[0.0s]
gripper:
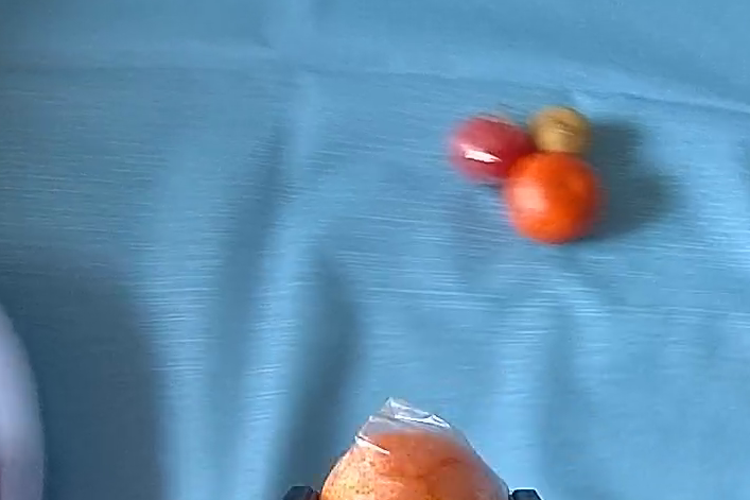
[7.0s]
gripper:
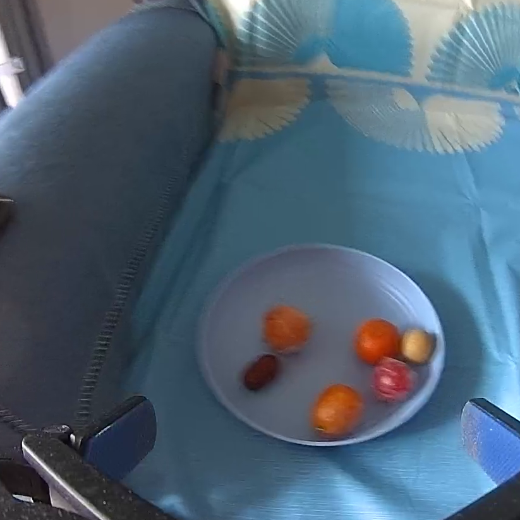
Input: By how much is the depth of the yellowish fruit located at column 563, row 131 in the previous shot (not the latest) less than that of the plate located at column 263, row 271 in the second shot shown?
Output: 4 inches
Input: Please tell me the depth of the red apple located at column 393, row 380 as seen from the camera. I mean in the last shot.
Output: roughly 14 inches
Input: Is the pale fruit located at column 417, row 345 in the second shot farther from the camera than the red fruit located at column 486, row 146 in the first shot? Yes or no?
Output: yes
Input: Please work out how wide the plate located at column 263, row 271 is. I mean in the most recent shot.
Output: roughly 8 inches
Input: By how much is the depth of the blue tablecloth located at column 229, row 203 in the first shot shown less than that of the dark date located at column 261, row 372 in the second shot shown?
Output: 2 inches
